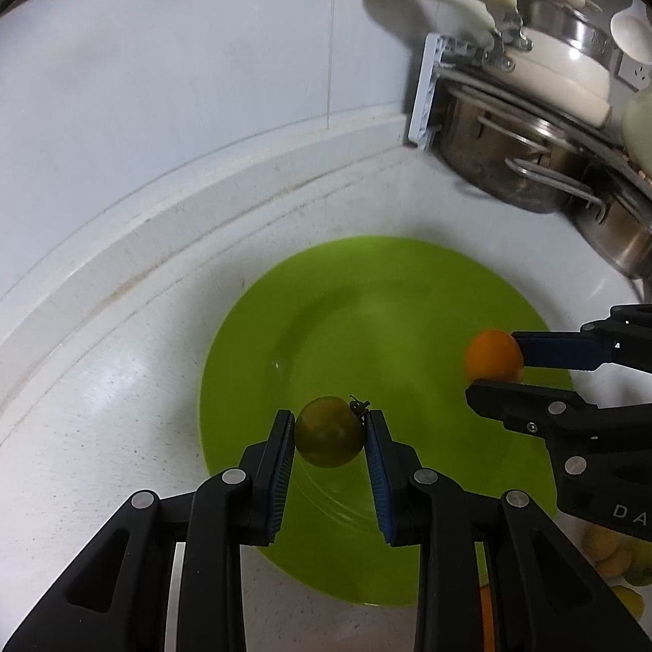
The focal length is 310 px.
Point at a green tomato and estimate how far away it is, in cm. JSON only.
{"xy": [328, 435], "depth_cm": 10.7}
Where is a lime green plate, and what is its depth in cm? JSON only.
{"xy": [378, 320], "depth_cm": 18.7}
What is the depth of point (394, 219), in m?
0.25
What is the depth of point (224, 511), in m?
0.06
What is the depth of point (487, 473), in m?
0.14
